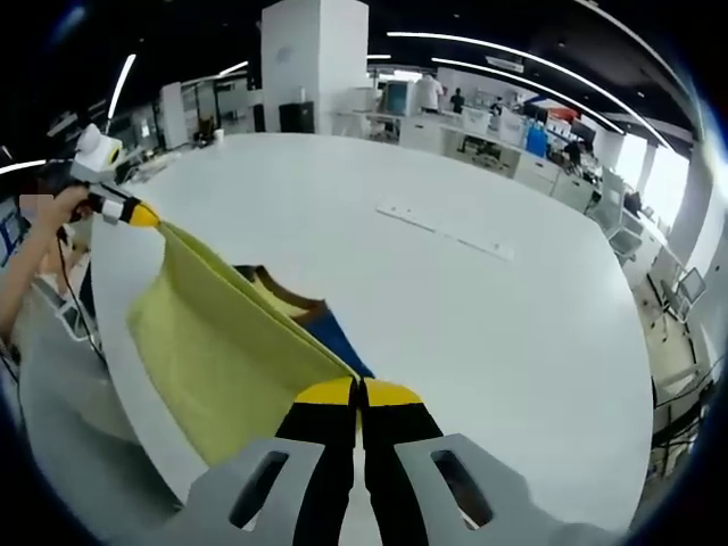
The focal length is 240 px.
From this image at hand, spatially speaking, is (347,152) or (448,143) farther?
(448,143)

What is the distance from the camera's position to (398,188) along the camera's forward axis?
0.593 meters

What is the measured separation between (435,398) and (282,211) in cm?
45.7

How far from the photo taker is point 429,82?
2.971m

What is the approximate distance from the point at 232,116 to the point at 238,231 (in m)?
6.081

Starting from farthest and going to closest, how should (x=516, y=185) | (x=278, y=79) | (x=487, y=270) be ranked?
1. (x=278, y=79)
2. (x=516, y=185)
3. (x=487, y=270)

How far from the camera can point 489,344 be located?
268 millimetres

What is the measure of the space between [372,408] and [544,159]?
2.345 metres

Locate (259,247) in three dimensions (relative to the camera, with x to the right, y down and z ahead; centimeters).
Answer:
(-17.7, -4.9, 39.9)

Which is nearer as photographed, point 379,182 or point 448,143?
point 379,182

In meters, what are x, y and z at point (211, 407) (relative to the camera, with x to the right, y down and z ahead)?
(-0.138, 0.123, 0.167)

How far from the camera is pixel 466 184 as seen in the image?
2.140ft

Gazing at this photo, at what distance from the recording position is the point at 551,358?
241 millimetres

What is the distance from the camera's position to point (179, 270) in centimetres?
22.2

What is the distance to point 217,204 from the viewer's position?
53.2 cm

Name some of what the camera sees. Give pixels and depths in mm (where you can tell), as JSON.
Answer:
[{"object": "worktop", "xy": [455, 307], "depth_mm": 313}, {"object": "garment", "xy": [216, 353]}]

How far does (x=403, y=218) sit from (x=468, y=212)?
6.95 inches

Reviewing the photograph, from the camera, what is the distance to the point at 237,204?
52.6 centimetres
